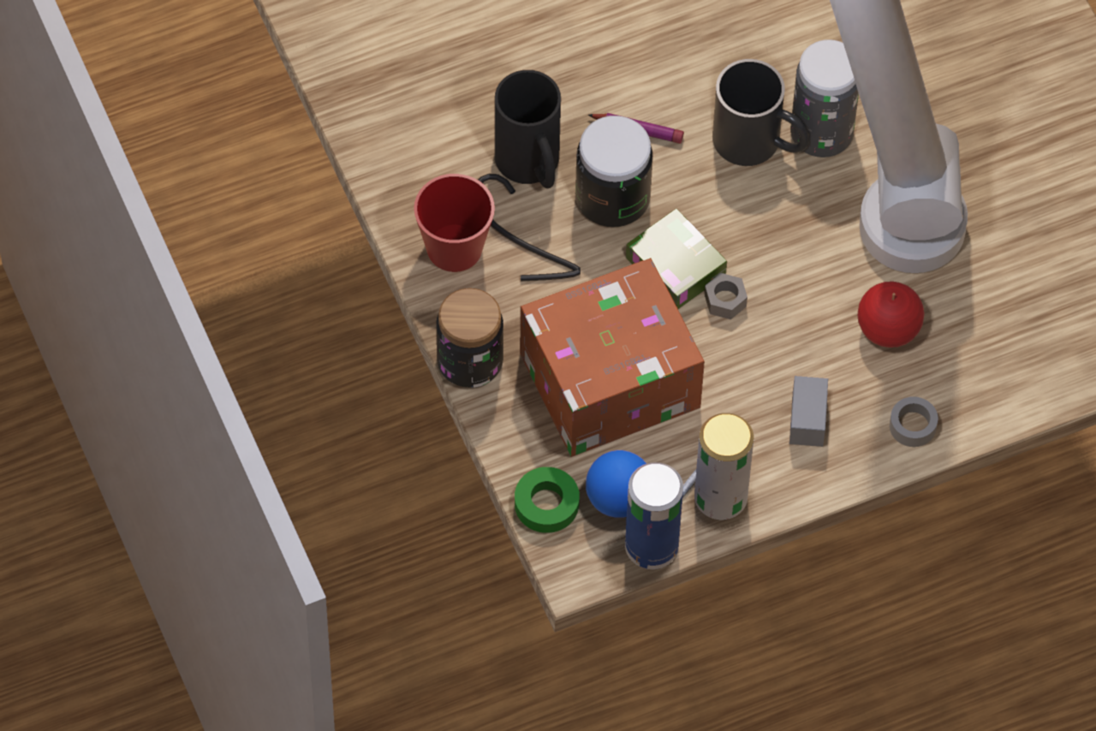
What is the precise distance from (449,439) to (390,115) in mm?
858

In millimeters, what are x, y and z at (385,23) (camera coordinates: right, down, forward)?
(-170, -359, 4993)

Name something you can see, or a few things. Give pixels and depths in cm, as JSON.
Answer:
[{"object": "box", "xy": [678, 256], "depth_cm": 482.6}, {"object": "jar", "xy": [825, 98], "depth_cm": 481.8}]

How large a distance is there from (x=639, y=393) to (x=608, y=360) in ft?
0.14

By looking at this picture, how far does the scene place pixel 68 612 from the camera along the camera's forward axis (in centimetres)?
560.4

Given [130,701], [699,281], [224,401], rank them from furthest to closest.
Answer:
1. [130,701]
2. [699,281]
3. [224,401]

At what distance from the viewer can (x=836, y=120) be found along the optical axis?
15.919 ft

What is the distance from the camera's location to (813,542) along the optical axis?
18.571 ft

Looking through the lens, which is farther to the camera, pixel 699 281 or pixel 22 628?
pixel 22 628

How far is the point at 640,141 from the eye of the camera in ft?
15.76

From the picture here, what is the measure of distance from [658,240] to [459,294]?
0.771 ft

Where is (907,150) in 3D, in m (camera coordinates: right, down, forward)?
(0.353, -0.212, 4.683)

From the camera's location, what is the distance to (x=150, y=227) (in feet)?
14.99

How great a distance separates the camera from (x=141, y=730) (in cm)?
553.2

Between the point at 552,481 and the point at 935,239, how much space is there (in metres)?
0.47

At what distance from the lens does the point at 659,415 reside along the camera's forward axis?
4.75 m

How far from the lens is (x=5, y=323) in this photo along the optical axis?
5.79 meters

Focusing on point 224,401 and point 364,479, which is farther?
point 364,479
